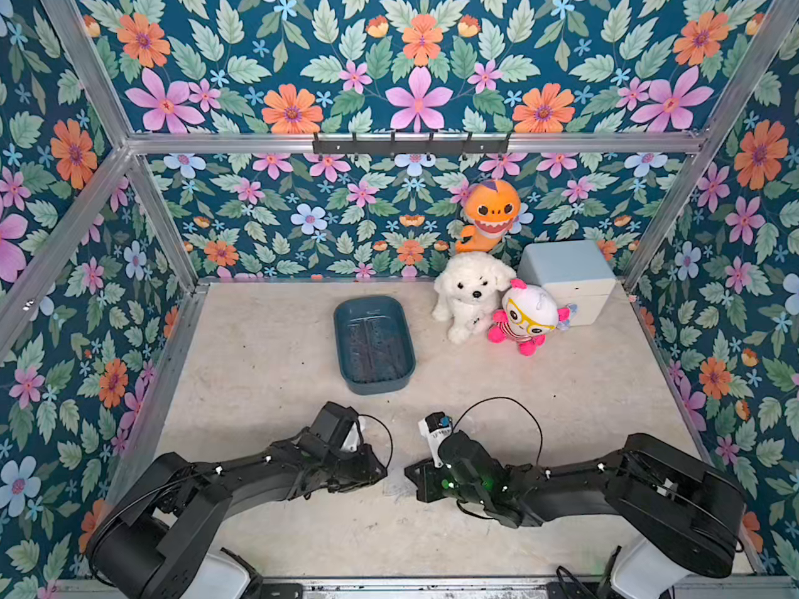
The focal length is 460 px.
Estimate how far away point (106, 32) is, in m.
0.806
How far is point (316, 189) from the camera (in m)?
1.060
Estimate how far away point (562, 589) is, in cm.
76.4
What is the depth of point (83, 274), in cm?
86.3
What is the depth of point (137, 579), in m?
0.430
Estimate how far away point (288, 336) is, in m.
1.121
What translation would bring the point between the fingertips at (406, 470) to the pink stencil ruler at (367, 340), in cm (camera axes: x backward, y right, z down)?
-20.6, -8.5, -24.2
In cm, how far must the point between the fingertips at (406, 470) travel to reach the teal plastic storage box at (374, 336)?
34.9
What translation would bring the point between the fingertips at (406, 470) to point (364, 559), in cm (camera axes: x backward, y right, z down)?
8.1, -7.8, 13.0
